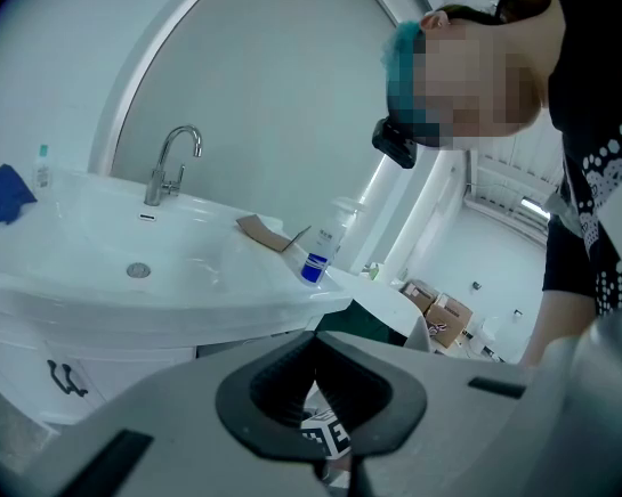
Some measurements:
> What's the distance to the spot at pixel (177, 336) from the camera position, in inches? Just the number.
9
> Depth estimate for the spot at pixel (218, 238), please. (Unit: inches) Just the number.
20
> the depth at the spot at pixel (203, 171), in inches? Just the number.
26
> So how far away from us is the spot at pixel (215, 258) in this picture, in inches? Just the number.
17
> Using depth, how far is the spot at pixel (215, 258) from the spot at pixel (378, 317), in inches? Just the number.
31
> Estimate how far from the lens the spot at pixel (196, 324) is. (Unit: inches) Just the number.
9
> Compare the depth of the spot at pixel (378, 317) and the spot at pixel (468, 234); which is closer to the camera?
spot at pixel (378, 317)
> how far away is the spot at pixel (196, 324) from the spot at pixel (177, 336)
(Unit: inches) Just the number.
3
